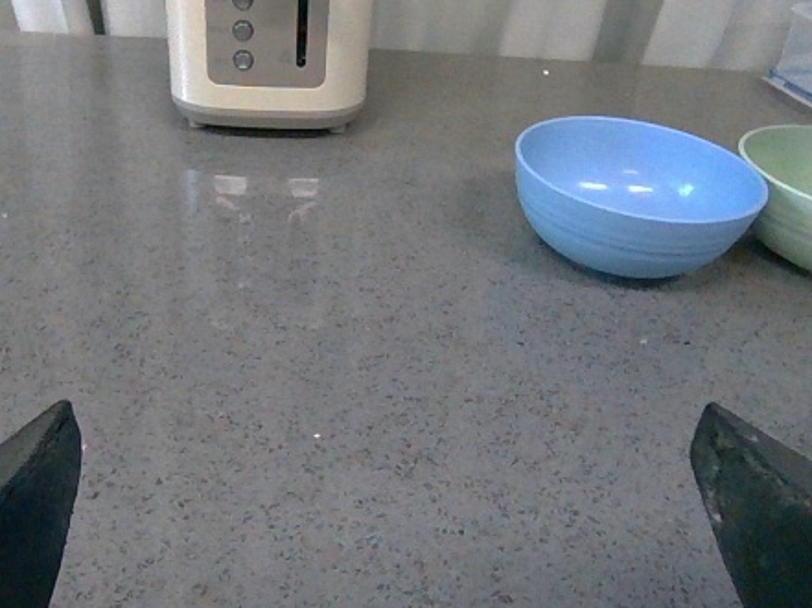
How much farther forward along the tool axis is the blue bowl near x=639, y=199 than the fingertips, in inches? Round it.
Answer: Around 13 inches forward.
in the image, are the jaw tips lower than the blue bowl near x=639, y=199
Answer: Yes.
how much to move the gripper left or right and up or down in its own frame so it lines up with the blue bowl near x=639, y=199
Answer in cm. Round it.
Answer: Shift 19 centimeters right and 12 centimeters down.
